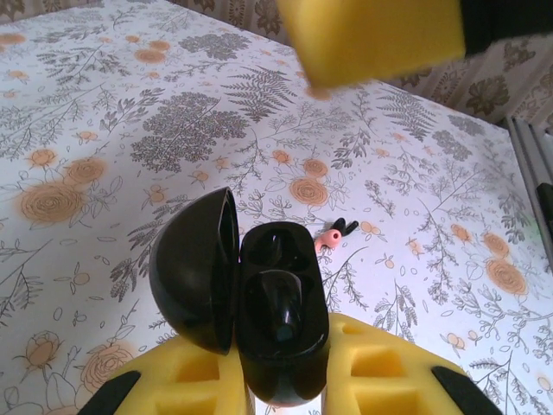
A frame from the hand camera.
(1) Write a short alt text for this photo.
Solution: Yellow gripper fingers hold an open, glossy black case above a floral-patterned surface.
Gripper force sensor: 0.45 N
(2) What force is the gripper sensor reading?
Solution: The gripper force sensor reads 0.45 N.
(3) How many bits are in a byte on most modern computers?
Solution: Eight bits
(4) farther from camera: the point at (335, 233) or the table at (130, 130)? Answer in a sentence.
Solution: The table is farther.
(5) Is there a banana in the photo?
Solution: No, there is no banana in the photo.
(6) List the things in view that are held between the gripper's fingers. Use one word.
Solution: Case
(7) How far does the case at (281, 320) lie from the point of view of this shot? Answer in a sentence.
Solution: That's 0.064 m.
